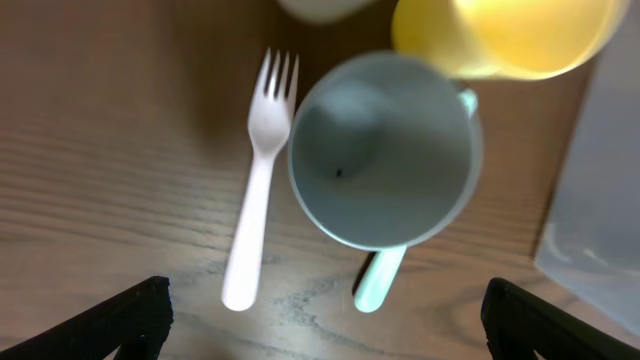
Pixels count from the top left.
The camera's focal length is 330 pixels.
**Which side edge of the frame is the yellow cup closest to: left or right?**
right

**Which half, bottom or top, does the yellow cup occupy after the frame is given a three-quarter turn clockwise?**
top

